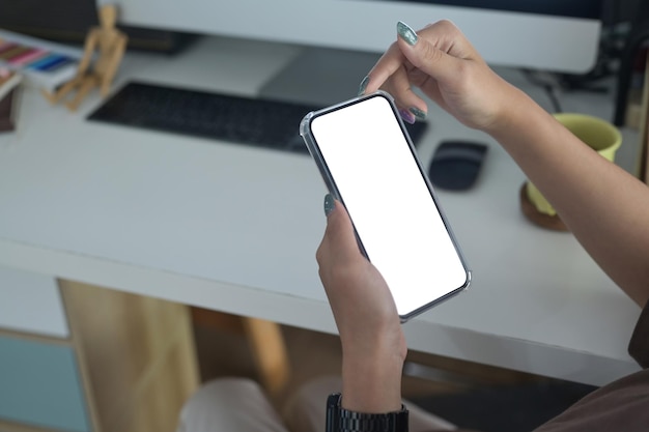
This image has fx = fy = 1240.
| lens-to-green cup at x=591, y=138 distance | 3.8 feet |
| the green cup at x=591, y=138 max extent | 0.4 feet |
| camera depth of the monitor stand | 4.5 feet |
